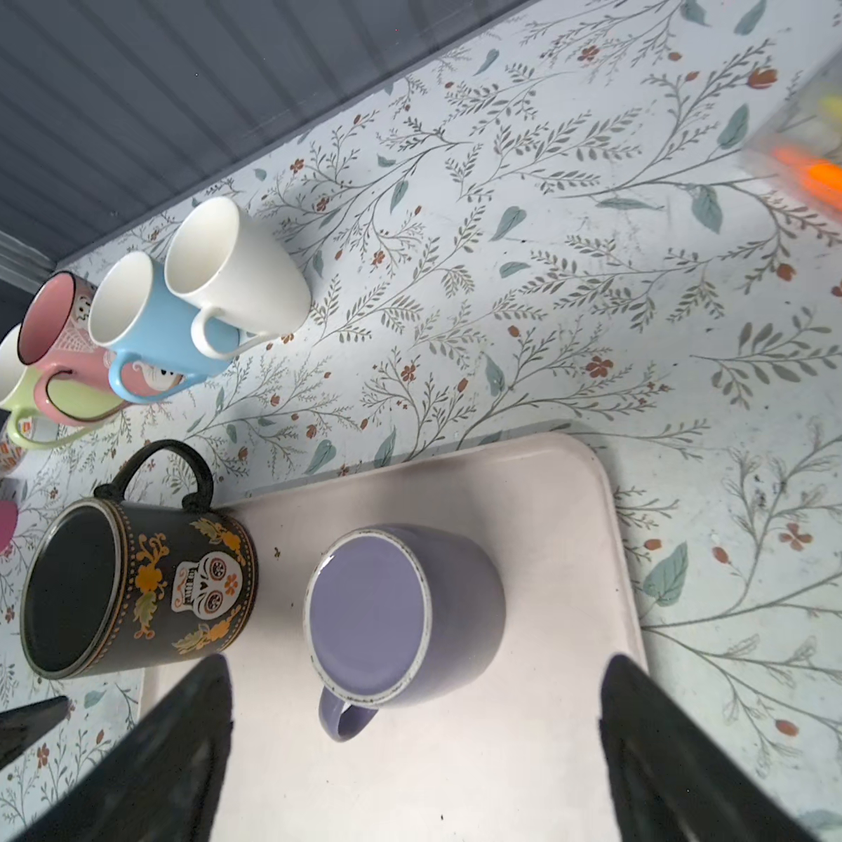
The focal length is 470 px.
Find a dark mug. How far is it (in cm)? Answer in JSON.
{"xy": [143, 577], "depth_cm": 28.9}
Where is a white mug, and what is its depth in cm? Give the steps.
Position in the image: (232, 270)
Opposite edges: (180, 298), (284, 250)
Size in pixels = sqrt((284 - 180)**2 + (298 - 250)**2) = 115 px
True size ~ 8.8 cm
Depth = focal length * true size / size in pixels = 470 * 8.8 / 115 = 36.0 cm
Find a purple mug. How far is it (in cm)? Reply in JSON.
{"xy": [405, 600], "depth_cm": 21.9}
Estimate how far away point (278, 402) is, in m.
0.423
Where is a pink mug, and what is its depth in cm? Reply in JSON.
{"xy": [59, 349], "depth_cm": 40.4}
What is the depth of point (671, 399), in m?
0.271
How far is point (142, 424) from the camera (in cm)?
51.0
